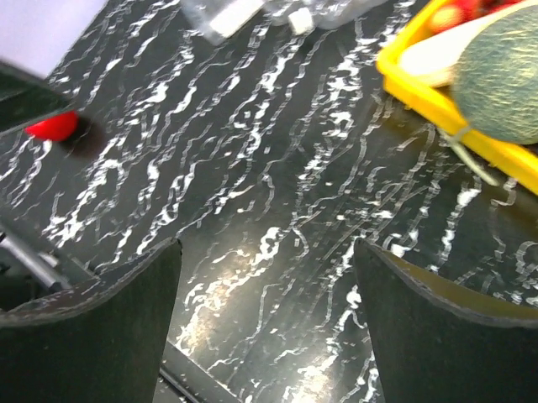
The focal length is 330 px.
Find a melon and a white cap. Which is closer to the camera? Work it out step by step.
Melon: at (496, 71), depth ~ 27.5 cm
White cap: at (301, 21), depth ~ 47.2 cm
Comparison: 27.5 < 47.2
Closer: melon
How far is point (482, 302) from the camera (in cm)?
7.7
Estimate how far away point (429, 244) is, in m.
0.397
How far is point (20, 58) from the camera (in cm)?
59.6
